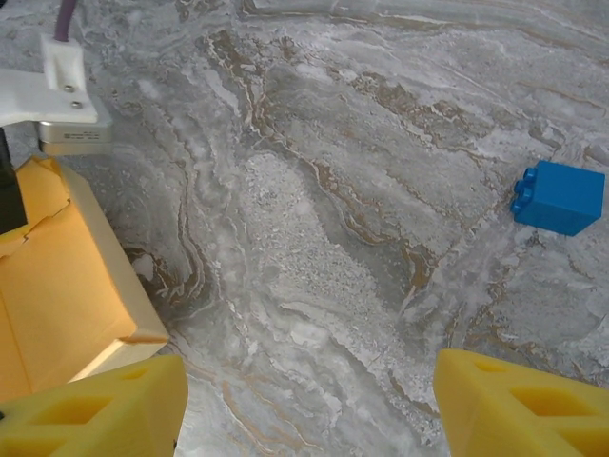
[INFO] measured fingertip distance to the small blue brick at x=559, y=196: 21 centimetres
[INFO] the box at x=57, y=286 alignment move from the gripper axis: 17 centimetres to the left; 7 centimetres down
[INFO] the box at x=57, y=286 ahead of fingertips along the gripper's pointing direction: 14 centimetres
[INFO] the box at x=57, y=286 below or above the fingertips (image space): above
